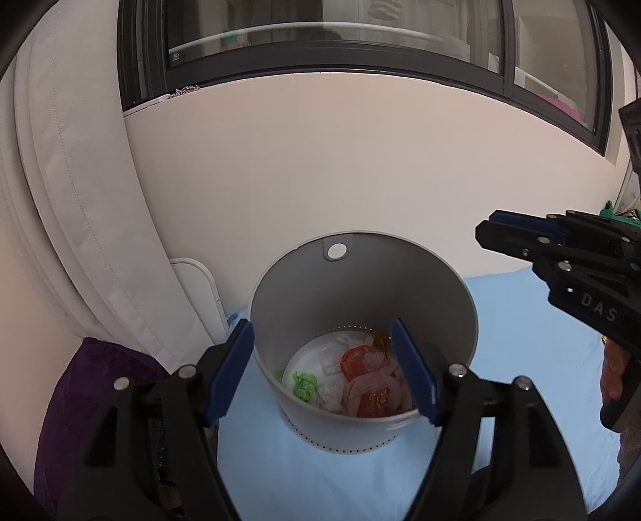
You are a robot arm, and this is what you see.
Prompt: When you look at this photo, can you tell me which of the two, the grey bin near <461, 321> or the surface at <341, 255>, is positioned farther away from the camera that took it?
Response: the surface at <341, 255>

